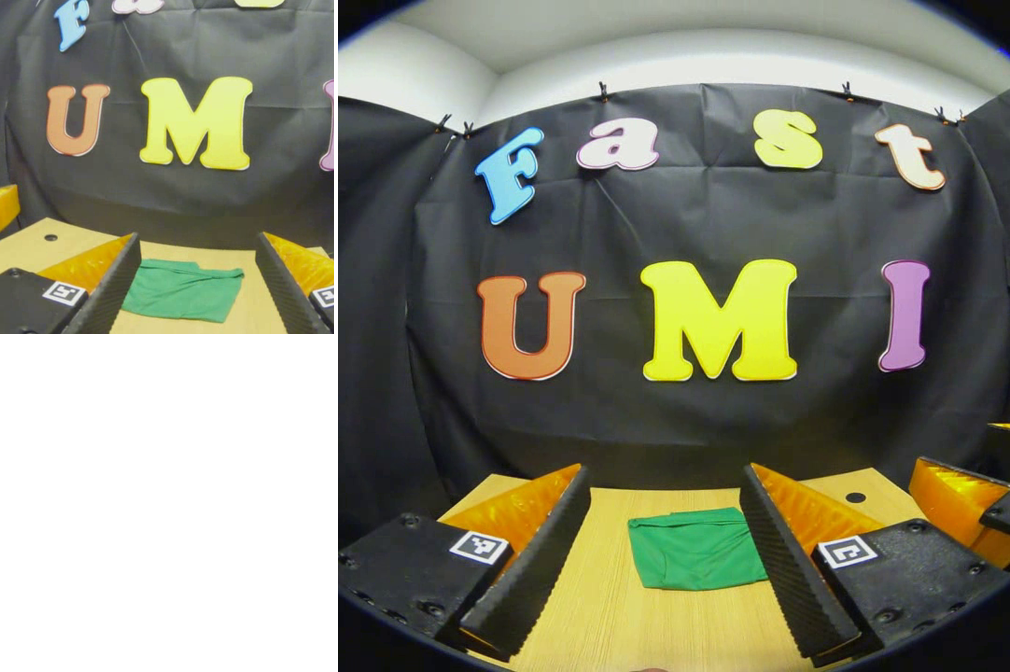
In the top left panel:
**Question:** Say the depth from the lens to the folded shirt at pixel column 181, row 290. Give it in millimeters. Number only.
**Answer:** 561

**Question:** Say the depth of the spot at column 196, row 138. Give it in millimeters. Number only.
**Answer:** 706

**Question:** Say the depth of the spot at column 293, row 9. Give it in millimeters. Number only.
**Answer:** 546

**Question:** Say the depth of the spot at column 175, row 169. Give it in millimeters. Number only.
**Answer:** 744

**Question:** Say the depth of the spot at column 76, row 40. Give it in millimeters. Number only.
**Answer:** 828

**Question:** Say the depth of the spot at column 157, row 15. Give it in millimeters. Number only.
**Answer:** 698

